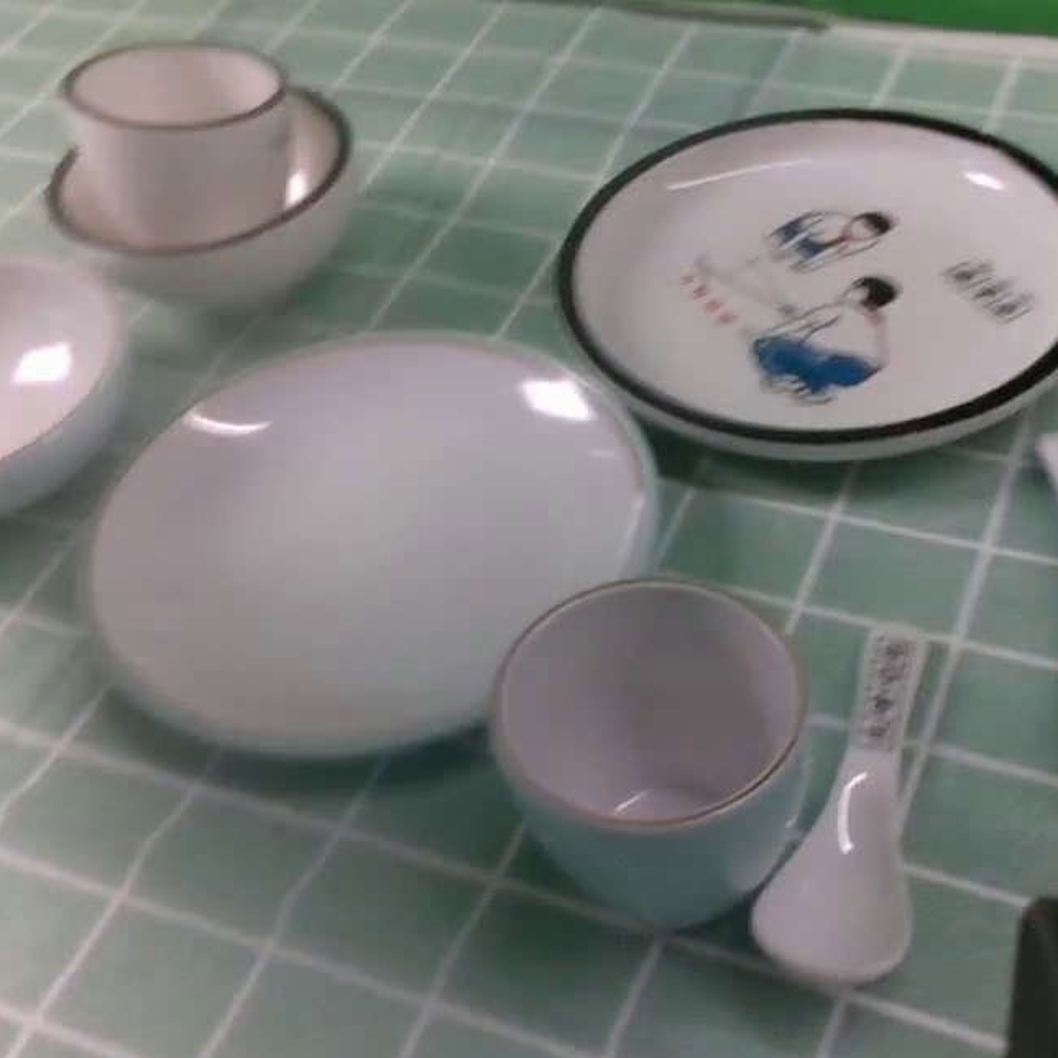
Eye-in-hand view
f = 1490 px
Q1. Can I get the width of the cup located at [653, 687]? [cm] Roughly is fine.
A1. It's about 8 cm across.

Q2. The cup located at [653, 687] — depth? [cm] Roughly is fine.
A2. Close to 39 cm.

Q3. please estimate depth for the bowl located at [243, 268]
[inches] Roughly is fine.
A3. 21 in or so.

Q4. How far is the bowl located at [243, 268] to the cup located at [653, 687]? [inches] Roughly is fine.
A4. Around 10 in, point to point.

